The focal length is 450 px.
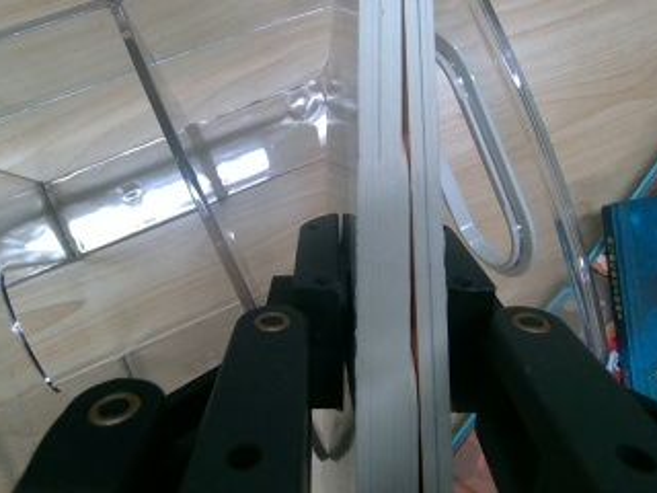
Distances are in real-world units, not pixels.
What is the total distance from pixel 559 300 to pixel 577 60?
5.82 inches

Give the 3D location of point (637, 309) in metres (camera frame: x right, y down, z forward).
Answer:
(0.175, 0.035, 0.250)

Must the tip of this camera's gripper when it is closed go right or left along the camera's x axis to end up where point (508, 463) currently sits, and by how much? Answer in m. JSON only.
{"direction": "right", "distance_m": 0.018}

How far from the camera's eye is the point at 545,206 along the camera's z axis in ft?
0.389

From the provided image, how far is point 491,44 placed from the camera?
11.2 centimetres

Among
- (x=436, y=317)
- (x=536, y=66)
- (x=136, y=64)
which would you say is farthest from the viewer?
(x=536, y=66)

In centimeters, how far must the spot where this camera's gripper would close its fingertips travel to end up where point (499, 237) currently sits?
18.0

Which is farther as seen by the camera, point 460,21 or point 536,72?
point 536,72

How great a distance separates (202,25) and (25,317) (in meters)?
0.178

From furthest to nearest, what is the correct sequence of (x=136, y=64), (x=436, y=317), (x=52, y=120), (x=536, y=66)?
1. (x=536, y=66)
2. (x=52, y=120)
3. (x=136, y=64)
4. (x=436, y=317)

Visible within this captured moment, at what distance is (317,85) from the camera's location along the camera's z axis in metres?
0.248

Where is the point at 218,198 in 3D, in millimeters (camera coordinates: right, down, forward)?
(-59, -26, 241)

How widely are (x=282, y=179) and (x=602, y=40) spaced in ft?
0.714

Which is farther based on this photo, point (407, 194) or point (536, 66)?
point (536, 66)

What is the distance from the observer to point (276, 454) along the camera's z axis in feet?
0.164

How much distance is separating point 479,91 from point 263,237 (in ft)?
0.499

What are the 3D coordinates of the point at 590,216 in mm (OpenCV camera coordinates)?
(163, -19, 276)

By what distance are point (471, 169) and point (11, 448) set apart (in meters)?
0.292

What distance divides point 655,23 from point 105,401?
1.186ft

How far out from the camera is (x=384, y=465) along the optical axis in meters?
0.071

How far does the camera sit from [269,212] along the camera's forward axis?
0.245 meters

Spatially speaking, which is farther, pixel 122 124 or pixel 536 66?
pixel 536 66

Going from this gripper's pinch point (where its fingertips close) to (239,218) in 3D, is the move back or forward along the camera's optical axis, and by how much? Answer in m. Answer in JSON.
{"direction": "forward", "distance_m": 0.131}

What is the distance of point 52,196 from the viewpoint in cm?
22.8

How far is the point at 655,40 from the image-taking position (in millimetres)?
280

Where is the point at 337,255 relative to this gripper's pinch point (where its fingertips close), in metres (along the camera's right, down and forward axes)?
(-0.008, 0.000, -0.016)

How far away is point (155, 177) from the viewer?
23.5 centimetres
